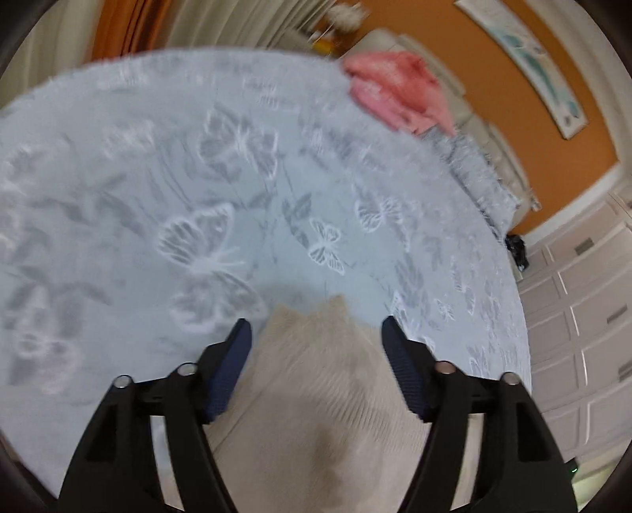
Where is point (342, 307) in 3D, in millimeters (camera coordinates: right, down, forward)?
(28, 53, 250)

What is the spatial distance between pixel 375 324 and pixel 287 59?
0.83 m

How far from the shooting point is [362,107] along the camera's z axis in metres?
0.74

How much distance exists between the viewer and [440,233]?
55.0cm

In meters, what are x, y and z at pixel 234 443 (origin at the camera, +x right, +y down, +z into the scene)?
(-0.056, 0.128, 0.123)

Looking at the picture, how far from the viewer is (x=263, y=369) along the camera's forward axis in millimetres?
166

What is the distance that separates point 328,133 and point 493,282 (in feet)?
2.57

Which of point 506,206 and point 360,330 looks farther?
point 506,206

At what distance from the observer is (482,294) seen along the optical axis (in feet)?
1.89

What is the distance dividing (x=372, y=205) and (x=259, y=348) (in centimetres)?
31.2

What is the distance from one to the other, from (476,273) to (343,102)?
2.158 feet

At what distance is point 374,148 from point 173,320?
583 millimetres

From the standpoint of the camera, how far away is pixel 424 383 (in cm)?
6.5

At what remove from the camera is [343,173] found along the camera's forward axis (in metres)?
0.40

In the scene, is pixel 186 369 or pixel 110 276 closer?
pixel 186 369

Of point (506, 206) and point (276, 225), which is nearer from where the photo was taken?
point (276, 225)

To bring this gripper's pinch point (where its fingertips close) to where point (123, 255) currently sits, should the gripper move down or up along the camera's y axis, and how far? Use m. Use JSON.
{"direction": "up", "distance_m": 0.035}

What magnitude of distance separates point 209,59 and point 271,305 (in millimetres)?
529

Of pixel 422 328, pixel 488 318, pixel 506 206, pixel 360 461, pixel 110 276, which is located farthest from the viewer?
pixel 506 206

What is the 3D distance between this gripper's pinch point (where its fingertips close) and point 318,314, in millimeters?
99

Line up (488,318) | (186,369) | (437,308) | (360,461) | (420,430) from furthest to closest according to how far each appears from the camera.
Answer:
(488,318), (437,308), (420,430), (360,461), (186,369)

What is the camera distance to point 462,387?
5.7 cm

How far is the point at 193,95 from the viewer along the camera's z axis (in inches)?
10.93

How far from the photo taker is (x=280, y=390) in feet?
0.54

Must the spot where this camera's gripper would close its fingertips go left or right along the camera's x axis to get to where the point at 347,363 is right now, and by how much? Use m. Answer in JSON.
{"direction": "right", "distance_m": 0.030}

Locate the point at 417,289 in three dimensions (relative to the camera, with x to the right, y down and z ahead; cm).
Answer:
(16.4, 5.2, 36.4)

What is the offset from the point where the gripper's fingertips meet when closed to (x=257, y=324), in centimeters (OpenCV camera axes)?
(-4.8, 2.2, 6.3)
